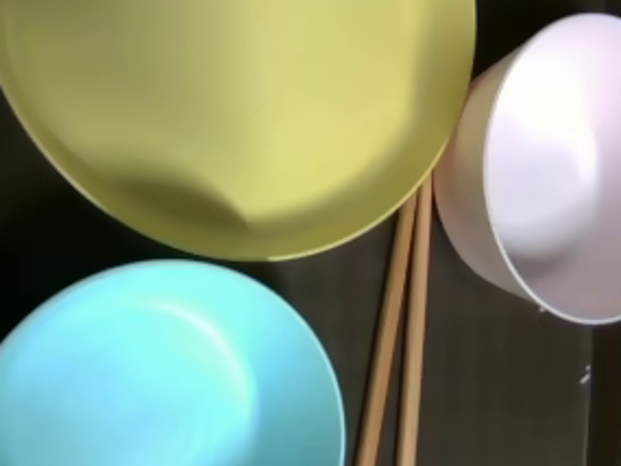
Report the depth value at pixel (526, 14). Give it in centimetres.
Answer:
Pixel (526, 14) has a depth from the camera of 33.0 centimetres.
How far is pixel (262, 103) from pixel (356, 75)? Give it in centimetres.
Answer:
A straight line from pixel (262, 103) to pixel (356, 75) would be 4.2 centimetres long.
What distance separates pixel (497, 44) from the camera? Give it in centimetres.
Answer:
From the lens, pixel (497, 44) is about 32.2 centimetres away.
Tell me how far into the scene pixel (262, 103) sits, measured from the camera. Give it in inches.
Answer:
Along the camera's viewing axis, pixel (262, 103) is 10.5 inches out.
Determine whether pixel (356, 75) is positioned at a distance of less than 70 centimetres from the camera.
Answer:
Yes.
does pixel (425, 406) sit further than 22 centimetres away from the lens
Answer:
Yes.
